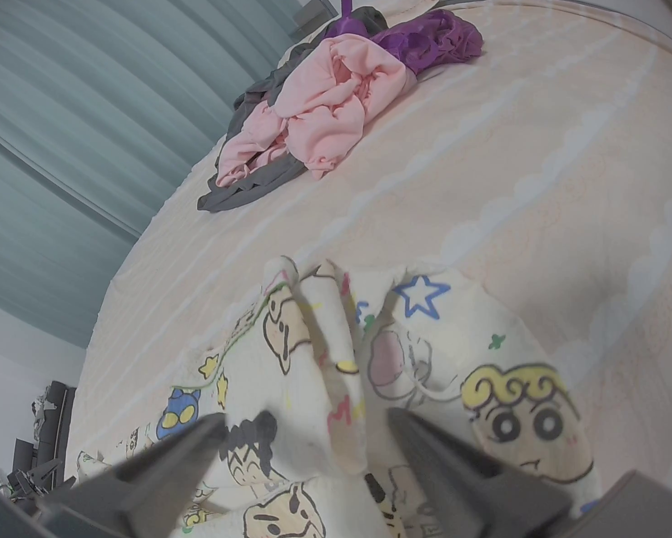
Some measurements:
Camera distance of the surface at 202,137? 1145 mm.
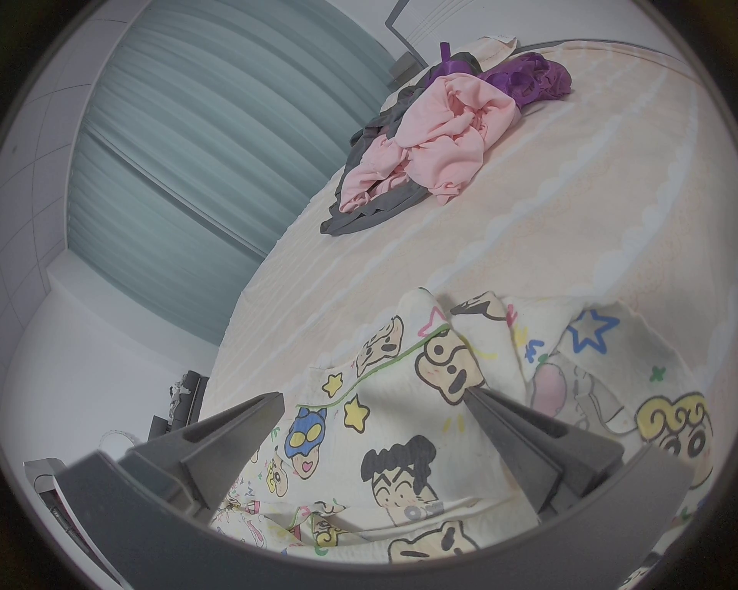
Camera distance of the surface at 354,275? 244 mm.
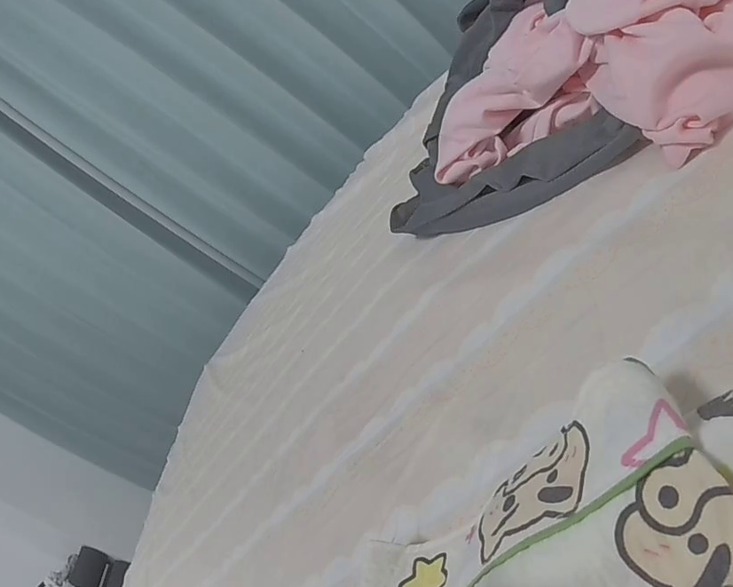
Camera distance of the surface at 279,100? 1445 mm.
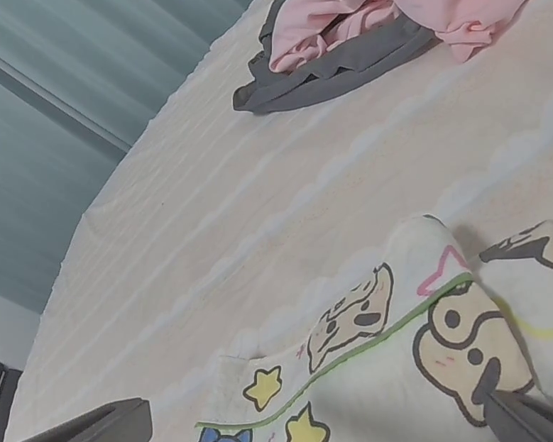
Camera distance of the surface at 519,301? 84 mm.
